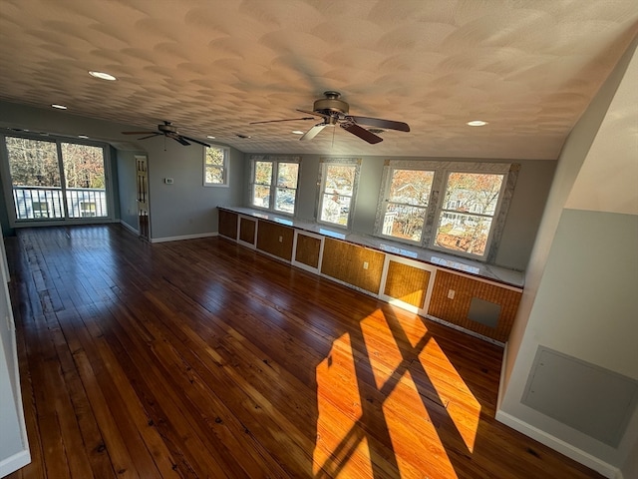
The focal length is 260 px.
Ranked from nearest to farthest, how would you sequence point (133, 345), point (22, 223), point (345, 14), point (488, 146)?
1. point (345, 14)
2. point (133, 345)
3. point (488, 146)
4. point (22, 223)

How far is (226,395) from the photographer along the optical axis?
2.14 m

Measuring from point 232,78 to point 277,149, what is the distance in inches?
155

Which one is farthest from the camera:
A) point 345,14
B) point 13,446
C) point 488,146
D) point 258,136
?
point 258,136

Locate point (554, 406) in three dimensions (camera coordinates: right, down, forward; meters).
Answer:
(1.76, 1.25, 1.97)

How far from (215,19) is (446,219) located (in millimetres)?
3823

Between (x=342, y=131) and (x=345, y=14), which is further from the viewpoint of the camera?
(x=342, y=131)

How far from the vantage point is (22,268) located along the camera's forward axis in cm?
417

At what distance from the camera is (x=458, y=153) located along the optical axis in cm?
371

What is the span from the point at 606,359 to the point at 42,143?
10375 millimetres

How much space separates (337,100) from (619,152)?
65.8 inches

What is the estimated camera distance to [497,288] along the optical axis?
316 centimetres

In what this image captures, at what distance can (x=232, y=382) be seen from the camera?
228cm

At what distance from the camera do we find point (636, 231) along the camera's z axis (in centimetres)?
162

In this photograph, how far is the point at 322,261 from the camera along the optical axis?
4.93m

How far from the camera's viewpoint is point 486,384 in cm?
258

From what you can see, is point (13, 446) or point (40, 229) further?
point (40, 229)

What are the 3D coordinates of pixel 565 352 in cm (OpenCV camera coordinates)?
(177, 81, 189)

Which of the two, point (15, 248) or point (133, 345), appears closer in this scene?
point (133, 345)

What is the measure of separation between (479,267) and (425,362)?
161 cm

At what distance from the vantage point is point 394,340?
10.3ft

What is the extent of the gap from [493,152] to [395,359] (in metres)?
2.87

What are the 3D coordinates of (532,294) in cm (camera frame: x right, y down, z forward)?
(172, 44, 212)
